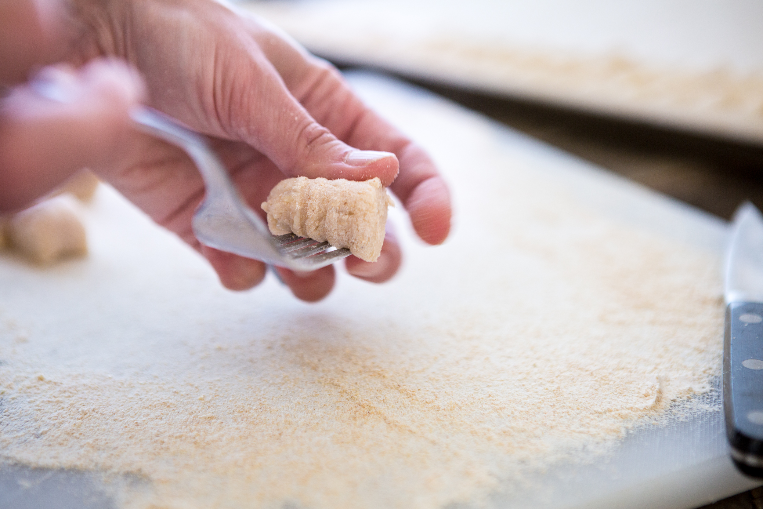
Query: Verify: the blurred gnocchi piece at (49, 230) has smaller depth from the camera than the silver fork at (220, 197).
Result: no
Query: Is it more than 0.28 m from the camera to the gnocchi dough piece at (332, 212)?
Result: no
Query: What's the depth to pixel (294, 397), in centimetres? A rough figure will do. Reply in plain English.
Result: Pixel (294, 397) lies at roughly 18 cm from the camera.
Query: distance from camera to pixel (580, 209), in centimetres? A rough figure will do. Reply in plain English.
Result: Pixel (580, 209) lies at roughly 27 cm from the camera.
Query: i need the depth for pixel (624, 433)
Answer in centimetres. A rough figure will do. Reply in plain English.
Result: Relative to the camera, pixel (624, 433) sits at a depth of 17 cm.
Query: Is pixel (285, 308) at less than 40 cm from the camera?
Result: yes
